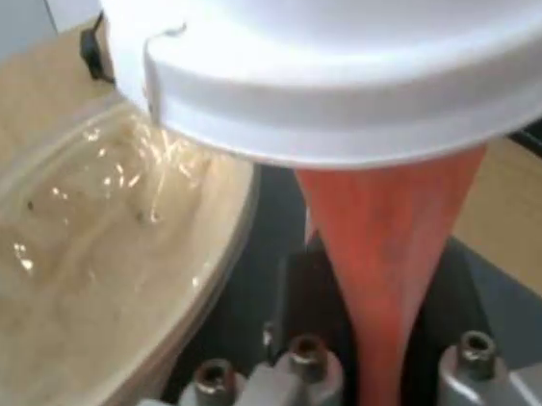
what depth is point (479, 352) at
Answer:
8.4 cm
Point (112, 346) is how far from the camera?
Answer:
26.9 cm
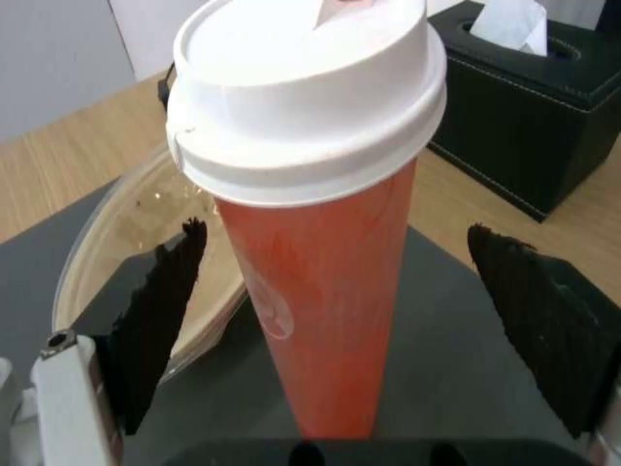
what depth is the black stitched tissue box located at (537, 97) at
Answer:
26.9 cm
Point (396, 377) is how far from the camera?
Answer:
22.7 cm
